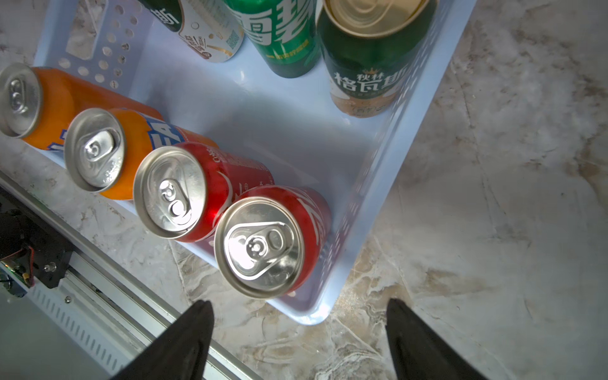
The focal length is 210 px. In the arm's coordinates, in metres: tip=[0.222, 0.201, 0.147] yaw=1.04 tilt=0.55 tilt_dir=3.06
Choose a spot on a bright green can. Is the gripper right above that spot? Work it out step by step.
Bright green can: at (277, 22)
Spot straight below the gripper: (324, 263)
Error right in the picture ≈ -0.029 m
Error up in the picture ≈ 0.159 m
Picture right, in the arm's axes = (cos(yaw), sin(yaw)) = (cos(1.04), sin(1.04)) = (0.506, 0.862)
Picture up, in the arm's axes = (-sin(yaw), cos(yaw)) = (-0.862, 0.506)
Move = error right · picture right + error up · picture up = -0.029 · (0.506, 0.862) + 0.159 · (-0.862, 0.506) = (-0.152, 0.055) m
Target = tip + move = (0.222, 0.201) + (-0.152, 0.055) = (0.070, 0.256) m
Distance to move = √((-0.152)² + 0.055²) = 0.162 m
Lined up (within 0.02 m)? 0.162 ≥ 0.02, so no
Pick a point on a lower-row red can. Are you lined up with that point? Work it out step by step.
Lower-row red can: at (273, 227)
Spot straight below the gripper: (324, 263)
Error right in the picture ≈ -0.021 m
Error up in the picture ≈ 0.032 m
Picture right, in the arm's axes = (cos(yaw), sin(yaw)) = (cos(1.04), sin(1.04)) = (0.506, 0.862)
Picture up, in the arm's axes = (-sin(yaw), cos(yaw)) = (-0.862, 0.506)
Move = error right · picture right + error up · picture up = -0.021 · (0.506, 0.862) + 0.032 · (-0.862, 0.506) = (-0.038, -0.002) m
Target = tip + move = (0.222, 0.201) + (-0.038, -0.002) = (0.184, 0.199) m
Distance to move = √((-0.038)² + (-0.002)²) = 0.038 m
Lined up (within 0.02 m)? 0.038 ≥ 0.02, so no
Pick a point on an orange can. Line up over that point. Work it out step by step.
Orange can: at (110, 139)
Spot straight below the gripper: (324, 263)
Error right in the picture ≈ -0.136 m
Error up in the picture ≈ 0.084 m
Picture right, in the arm's axes = (cos(yaw), sin(yaw)) = (cos(1.04), sin(1.04)) = (0.506, 0.862)
Picture up, in the arm's axes = (-sin(yaw), cos(yaw)) = (-0.862, 0.506)
Move = error right · picture right + error up · picture up = -0.136 · (0.506, 0.862) + 0.084 · (-0.862, 0.506) = (-0.141, -0.075) m
Target = tip + move = (0.222, 0.201) + (-0.141, -0.075) = (0.081, 0.126) m
Distance to move = √((-0.141)² + (-0.075)²) = 0.160 m
Already lined up (within 0.02 m)? 0.160 ≥ 0.02, so no
